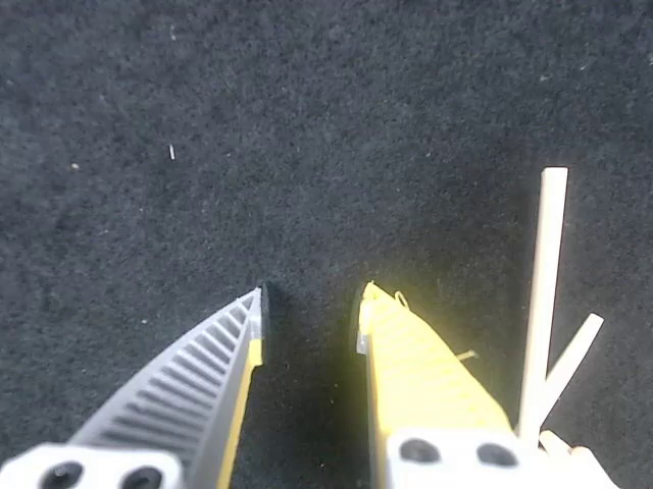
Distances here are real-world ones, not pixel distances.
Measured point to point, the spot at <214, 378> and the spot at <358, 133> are 81 millimeters apart.
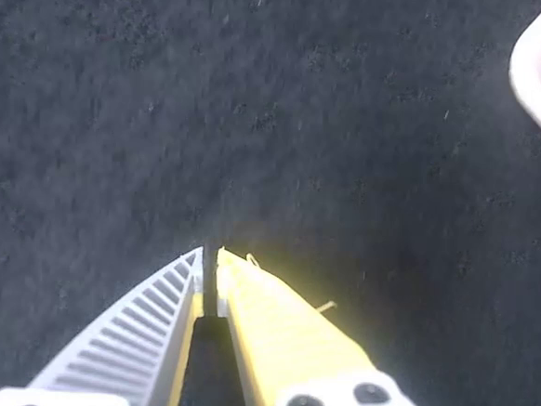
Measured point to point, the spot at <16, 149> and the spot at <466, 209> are 150 millimeters apart.
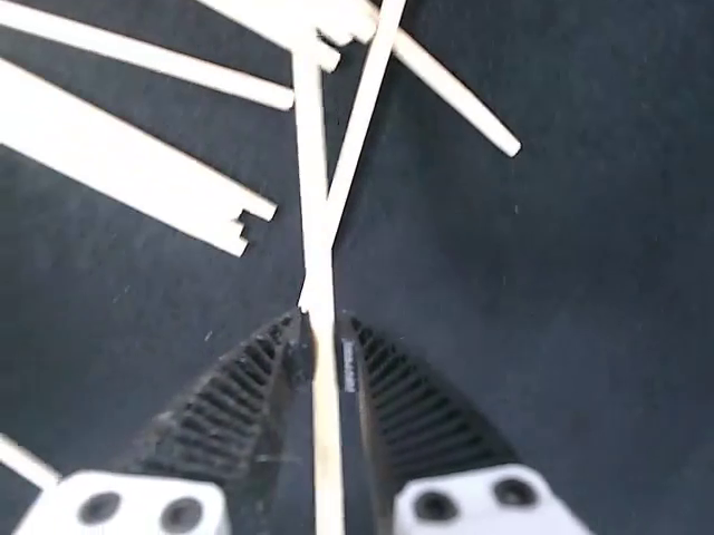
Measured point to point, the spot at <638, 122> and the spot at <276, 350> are 141 millimeters apart.
